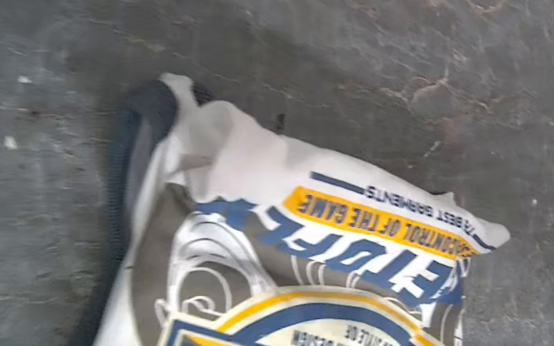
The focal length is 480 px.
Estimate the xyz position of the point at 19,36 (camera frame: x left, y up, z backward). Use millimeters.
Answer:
(100, 50, -212)

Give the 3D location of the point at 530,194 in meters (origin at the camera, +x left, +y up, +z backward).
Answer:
(-0.199, -0.016, -0.352)

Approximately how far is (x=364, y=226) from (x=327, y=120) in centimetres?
8.1

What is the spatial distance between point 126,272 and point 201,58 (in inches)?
4.11

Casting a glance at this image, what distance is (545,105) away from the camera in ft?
1.213

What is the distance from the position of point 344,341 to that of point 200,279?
0.229 ft

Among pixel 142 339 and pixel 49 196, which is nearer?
pixel 142 339

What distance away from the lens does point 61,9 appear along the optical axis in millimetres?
219

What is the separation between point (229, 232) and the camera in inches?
7.75

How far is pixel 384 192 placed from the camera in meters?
0.214

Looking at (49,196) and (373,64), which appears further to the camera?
(373,64)

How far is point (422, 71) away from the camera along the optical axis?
1.018 ft

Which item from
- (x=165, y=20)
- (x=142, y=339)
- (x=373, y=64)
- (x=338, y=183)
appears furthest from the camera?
(x=373, y=64)

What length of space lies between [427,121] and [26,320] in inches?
9.49

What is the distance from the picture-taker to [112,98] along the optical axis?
224mm

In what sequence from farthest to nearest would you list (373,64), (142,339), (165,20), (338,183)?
(373,64) → (165,20) → (338,183) → (142,339)

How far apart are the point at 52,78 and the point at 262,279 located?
0.380ft

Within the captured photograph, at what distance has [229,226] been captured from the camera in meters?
0.197

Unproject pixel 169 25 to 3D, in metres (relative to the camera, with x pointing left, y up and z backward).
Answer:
(0.048, 0.063, -0.239)

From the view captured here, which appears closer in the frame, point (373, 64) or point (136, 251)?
point (136, 251)

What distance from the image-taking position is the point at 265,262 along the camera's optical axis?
20.1cm

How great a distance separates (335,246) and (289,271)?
23 mm

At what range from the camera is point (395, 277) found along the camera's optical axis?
0.220 m
